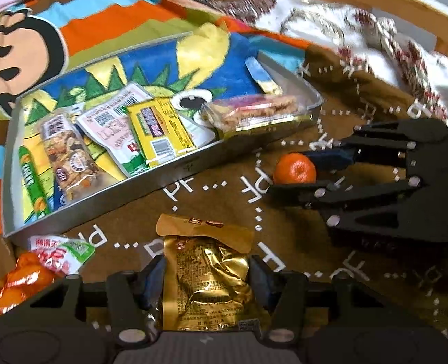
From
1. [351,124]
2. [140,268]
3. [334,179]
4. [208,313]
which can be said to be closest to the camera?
[208,313]

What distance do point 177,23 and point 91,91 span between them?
0.743 feet

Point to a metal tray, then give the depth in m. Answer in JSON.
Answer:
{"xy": [170, 175], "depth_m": 0.220}

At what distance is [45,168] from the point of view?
24.4cm

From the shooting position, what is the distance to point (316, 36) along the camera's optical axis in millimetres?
358

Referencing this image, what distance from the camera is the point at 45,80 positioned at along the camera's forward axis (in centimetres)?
32.5

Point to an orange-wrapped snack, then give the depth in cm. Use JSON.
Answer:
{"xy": [16, 285], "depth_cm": 12.9}

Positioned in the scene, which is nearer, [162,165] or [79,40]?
[162,165]

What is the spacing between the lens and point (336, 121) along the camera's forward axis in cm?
28.3

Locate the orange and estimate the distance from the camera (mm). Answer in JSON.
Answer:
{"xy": [293, 168], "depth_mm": 186}

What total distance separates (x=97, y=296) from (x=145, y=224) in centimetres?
12.3

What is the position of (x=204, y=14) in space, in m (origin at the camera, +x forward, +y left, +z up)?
(0.408, 0.030, 0.322)

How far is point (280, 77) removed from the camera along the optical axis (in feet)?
1.019

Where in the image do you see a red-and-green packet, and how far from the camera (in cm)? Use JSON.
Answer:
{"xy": [62, 254], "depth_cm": 17.0}

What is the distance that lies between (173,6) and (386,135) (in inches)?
18.97

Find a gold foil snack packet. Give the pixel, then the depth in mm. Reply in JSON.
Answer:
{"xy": [205, 281], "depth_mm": 131}

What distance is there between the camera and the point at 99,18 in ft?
1.243

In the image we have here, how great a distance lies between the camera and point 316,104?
0.830 ft

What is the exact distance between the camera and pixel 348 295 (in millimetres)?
75

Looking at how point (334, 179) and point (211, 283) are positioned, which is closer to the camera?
point (211, 283)

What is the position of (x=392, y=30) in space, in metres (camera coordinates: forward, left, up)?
(0.305, -0.290, 0.264)

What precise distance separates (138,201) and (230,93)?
18.4cm
